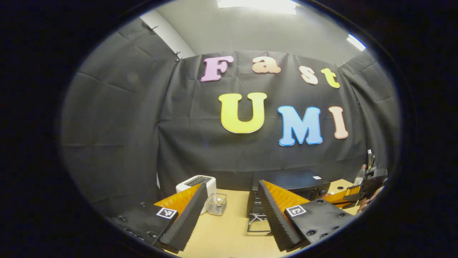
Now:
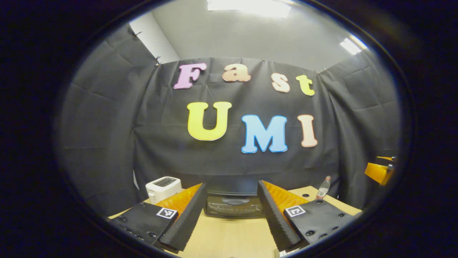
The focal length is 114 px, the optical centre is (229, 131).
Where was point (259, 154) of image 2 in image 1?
[296, 146]
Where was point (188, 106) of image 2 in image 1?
[220, 97]
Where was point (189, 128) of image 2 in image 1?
[222, 120]
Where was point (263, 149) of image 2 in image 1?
[300, 142]
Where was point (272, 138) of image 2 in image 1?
[308, 130]
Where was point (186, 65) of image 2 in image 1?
[211, 58]
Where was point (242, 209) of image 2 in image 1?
hidden
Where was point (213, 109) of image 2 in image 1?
[247, 100]
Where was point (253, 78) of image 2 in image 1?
[283, 70]
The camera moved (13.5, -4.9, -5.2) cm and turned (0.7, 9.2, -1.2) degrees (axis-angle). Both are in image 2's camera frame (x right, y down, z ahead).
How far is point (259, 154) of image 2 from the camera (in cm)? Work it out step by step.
Match in image 1: (296, 146)
Lens distortion: too large to triangulate
Estimated depth ≈ 81.0 cm
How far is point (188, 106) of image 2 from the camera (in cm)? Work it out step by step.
Match in image 1: (220, 97)
Lens distortion: too large to triangulate
Estimated depth ≈ 88.3 cm
